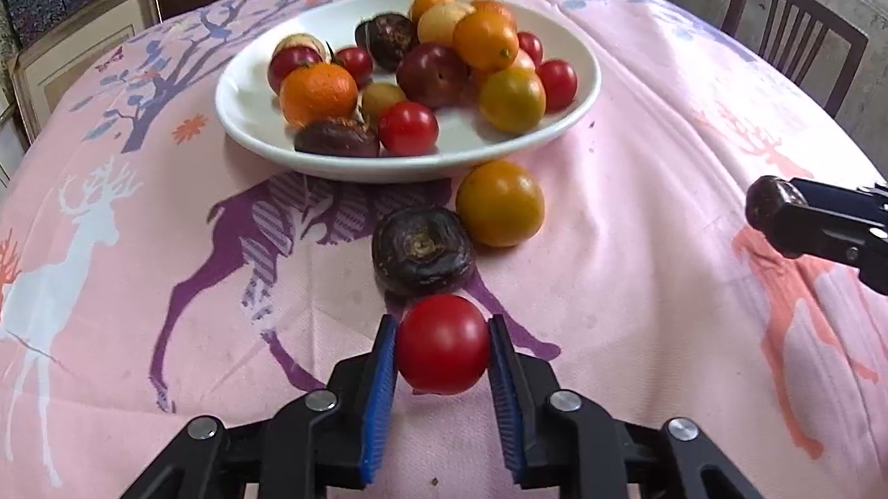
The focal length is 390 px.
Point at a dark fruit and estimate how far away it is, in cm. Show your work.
Location: (423, 252)
Edge pixels: (372, 260), (470, 241)
Size in pixels = √((470 − 372)² + (260 − 241)²) = 100 px
Physical size ≈ 3.9 cm
Depth = focal length × physical size ÷ size in pixels = 390 × 3.9 ÷ 100 = 15.2 cm
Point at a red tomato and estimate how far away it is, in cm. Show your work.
Location: (441, 347)
Edge pixels: (442, 294), (442, 394)
Size in pixels = 394 − 294 = 100 px
Physical size ≈ 3.0 cm
Depth = focal length × physical size ÷ size in pixels = 390 × 3.0 ÷ 100 = 11.7 cm
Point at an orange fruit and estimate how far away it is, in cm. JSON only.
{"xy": [317, 92], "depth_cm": 19.5}
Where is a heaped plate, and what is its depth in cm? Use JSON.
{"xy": [250, 115], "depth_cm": 22.4}
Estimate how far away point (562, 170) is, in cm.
20.4
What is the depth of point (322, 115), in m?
0.200
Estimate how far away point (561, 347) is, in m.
0.144
